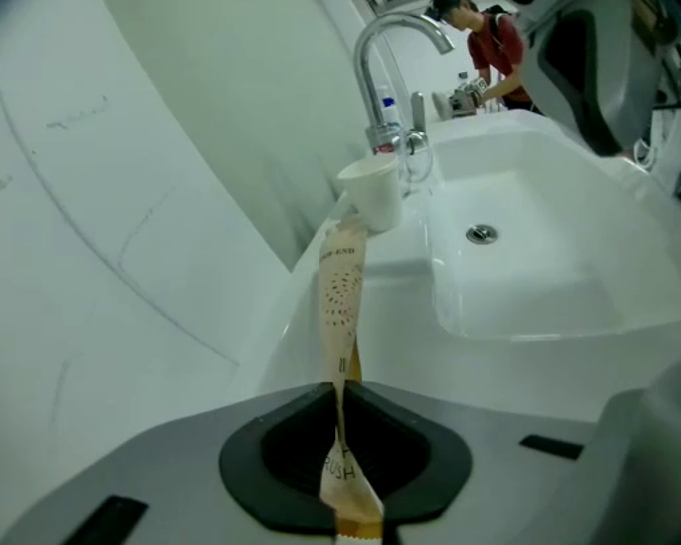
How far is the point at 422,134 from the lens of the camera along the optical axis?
297 millimetres

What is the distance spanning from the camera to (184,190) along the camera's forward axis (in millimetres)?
115

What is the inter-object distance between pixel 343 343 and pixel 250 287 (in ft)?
0.31

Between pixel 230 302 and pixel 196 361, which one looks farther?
pixel 230 302

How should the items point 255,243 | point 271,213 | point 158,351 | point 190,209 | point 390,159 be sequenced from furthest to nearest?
1. point 271,213
2. point 390,159
3. point 255,243
4. point 190,209
5. point 158,351

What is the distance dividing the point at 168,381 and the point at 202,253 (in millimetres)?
88

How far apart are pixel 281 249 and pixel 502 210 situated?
1.602 feet

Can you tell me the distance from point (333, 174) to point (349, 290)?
0.53m

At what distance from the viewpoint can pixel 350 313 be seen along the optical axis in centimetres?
12.0

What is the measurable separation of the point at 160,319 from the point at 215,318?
0.04m

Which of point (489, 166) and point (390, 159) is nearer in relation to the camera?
point (390, 159)

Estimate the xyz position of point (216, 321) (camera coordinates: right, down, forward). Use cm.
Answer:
(-8.9, 3.4, 12.8)

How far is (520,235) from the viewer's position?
0.32 metres

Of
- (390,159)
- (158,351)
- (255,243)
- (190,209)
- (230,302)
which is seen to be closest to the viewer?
(158,351)

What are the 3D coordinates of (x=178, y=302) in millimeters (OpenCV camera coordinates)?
(-103, 17, 106)

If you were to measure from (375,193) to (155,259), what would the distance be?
20.7 cm

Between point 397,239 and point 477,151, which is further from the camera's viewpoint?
point 477,151

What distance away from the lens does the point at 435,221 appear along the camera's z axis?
283 mm

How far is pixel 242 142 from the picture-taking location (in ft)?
1.03

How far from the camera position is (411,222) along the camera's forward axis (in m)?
0.24

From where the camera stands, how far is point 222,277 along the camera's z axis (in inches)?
5.36

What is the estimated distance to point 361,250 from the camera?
14.3 cm

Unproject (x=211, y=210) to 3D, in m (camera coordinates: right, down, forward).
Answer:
(-0.095, -0.048, 0.132)
